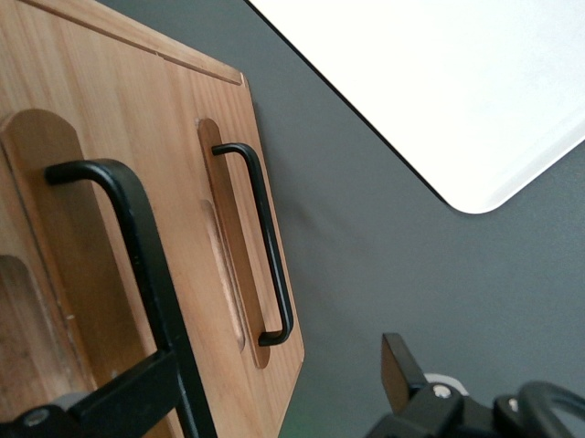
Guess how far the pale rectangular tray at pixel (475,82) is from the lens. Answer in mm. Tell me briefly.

I'd say 325 mm.

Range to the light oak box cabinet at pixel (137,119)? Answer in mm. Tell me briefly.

189 mm, roughly.

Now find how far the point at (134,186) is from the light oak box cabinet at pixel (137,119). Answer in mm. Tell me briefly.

~76 mm

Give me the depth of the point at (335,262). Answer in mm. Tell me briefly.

Around 402 mm.

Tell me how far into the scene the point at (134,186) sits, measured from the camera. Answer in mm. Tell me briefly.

Estimated at 131 mm.

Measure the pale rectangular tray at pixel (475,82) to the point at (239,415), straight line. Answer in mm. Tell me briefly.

Around 346 mm.

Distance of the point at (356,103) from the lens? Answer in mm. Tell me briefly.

Its depth is about 351 mm.

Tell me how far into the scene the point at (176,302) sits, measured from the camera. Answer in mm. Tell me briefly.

Around 141 mm.

